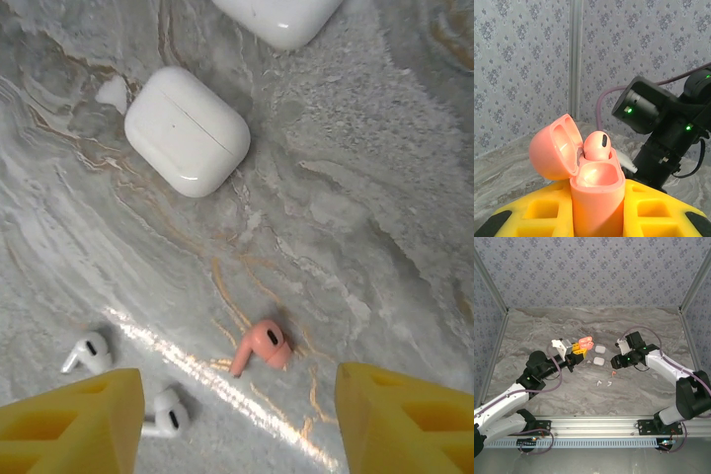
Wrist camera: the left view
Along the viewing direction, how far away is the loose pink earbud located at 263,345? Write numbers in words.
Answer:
Sixteen centimetres.
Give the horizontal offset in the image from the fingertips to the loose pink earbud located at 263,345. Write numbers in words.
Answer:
One centimetre right.
